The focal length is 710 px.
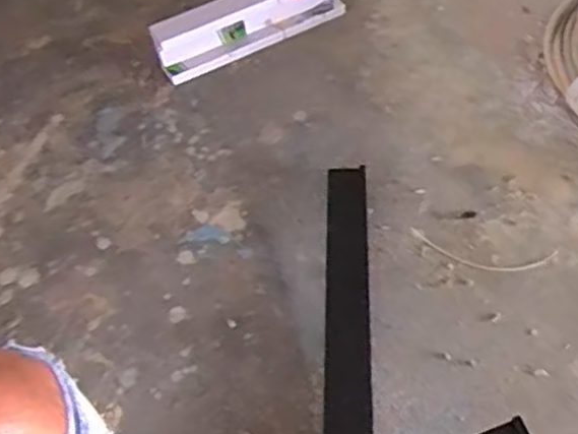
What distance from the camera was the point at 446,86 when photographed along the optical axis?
0.915 metres

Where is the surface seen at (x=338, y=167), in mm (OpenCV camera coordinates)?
(59, -59, 842)

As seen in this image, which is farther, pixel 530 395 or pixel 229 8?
pixel 229 8

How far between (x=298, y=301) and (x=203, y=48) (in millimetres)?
400

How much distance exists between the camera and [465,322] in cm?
70.8

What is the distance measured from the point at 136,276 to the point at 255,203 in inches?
5.88

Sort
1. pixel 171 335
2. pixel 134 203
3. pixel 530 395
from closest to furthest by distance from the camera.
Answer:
pixel 530 395
pixel 171 335
pixel 134 203

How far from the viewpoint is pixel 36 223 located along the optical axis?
88.2cm

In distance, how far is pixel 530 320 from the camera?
27.50 inches

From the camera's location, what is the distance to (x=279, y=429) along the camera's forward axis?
0.677m

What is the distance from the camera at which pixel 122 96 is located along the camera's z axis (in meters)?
0.991

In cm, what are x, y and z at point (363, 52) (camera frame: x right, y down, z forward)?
(10.2, -22.8, 96.6)

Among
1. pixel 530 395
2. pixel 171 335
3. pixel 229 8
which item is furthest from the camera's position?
pixel 229 8

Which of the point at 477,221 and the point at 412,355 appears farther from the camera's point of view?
the point at 477,221

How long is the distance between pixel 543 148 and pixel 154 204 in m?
0.463

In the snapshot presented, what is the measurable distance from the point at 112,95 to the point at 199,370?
0.437 meters

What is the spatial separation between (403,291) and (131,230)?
1.041 ft

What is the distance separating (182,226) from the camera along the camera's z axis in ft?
2.727

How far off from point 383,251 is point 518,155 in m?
0.209

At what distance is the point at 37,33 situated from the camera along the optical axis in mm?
1101

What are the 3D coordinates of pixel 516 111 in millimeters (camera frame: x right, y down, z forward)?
(288, -133, 867)

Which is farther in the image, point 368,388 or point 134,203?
point 134,203

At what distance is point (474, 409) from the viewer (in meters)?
0.657
